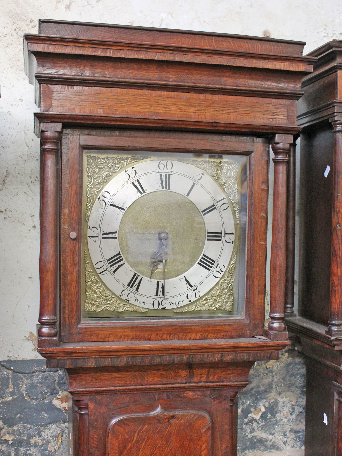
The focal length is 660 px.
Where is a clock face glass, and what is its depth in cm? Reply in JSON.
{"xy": [164, 234], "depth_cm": 129.5}
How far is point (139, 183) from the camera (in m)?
1.29
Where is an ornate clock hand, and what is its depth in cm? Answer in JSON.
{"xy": [159, 253], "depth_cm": 129.5}
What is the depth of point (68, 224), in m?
1.25
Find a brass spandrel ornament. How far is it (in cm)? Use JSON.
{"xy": [104, 174], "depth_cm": 127.5}
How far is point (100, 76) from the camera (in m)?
1.22
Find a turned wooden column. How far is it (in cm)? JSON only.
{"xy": [48, 228], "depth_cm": 122.9}
